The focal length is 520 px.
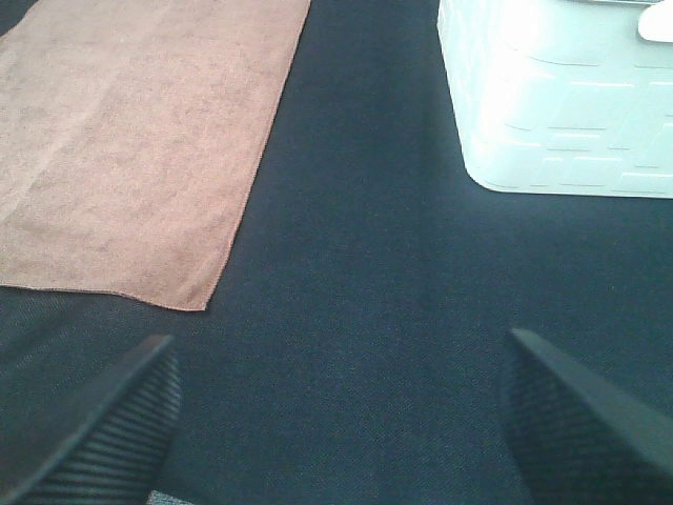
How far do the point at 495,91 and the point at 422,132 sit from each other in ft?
0.444

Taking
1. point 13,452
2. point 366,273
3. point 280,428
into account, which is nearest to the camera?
point 13,452

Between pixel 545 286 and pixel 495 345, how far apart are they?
0.238ft

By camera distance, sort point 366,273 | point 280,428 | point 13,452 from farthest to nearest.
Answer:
point 366,273, point 280,428, point 13,452

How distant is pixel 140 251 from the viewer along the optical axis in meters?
0.426

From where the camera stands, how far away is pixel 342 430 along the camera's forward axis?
1.136ft

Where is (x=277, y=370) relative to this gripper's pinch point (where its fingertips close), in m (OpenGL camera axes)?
(-0.042, -0.064, -0.249)

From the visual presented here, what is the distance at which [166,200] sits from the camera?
0.462m

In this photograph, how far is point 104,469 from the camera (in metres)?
0.084

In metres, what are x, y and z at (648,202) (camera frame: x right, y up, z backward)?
(0.284, 0.029, -0.485)

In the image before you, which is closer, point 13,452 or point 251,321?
point 13,452

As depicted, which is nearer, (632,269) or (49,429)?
(49,429)

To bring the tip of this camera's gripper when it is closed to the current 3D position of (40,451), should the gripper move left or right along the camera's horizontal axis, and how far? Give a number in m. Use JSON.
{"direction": "left", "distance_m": 0.041}

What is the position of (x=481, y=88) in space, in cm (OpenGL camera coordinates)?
(11.9, 12.0, -43.4)

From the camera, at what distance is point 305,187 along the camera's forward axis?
1.574 feet

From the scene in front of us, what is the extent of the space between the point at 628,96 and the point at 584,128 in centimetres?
3.7

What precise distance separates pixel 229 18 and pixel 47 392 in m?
0.477

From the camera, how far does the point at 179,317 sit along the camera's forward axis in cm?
39.2

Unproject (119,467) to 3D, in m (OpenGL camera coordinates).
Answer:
(-0.036, -0.039, -0.089)

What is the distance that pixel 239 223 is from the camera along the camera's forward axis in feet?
1.474

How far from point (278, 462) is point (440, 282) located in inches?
7.17

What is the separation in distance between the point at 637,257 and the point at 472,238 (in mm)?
137

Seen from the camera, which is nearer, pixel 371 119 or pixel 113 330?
pixel 113 330

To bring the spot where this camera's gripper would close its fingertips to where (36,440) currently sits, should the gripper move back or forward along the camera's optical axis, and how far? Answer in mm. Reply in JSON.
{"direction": "back", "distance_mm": 44}

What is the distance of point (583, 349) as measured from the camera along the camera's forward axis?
1.276 ft

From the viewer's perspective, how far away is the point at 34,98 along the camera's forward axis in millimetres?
537

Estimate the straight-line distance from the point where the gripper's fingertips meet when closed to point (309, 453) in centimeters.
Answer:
24.2
